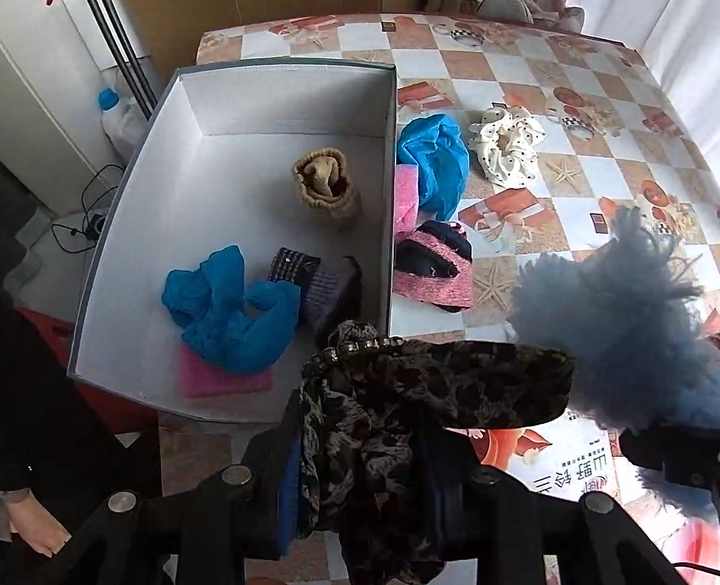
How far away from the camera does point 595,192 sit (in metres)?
0.374

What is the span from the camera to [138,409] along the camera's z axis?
2.356ft

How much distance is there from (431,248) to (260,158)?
0.204 meters

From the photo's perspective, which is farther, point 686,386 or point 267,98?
point 267,98

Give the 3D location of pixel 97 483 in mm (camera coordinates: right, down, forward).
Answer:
(-320, 228, 346)

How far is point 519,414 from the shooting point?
9.3cm

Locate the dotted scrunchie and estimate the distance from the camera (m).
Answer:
(507, 143), 0.367 m

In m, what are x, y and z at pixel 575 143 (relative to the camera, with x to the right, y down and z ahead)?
(0.266, -0.187, 0.400)

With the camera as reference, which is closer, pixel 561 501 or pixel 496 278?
pixel 561 501

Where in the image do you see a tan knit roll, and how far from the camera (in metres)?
(328, 184), 0.289 metres

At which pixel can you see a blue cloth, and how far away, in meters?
(231, 310), 0.259 meters

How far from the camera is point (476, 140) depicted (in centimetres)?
36.0

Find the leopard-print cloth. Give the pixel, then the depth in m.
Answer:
(388,429), 0.097 m

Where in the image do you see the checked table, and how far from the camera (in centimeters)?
(589, 203), 36.7 centimeters

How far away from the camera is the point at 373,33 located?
44.7 cm

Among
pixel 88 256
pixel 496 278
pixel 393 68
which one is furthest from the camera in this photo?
pixel 88 256

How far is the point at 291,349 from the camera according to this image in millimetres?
299

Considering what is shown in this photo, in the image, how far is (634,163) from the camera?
1.302ft

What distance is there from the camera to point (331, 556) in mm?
244

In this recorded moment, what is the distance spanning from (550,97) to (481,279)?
30.8 centimetres

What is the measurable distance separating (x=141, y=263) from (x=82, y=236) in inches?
36.93

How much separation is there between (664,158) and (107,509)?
2.143 feet
